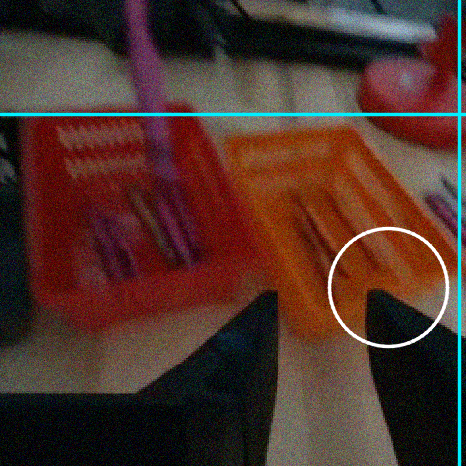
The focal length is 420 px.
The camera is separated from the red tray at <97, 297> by 20 cm.
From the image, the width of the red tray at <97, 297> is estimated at 11 cm.
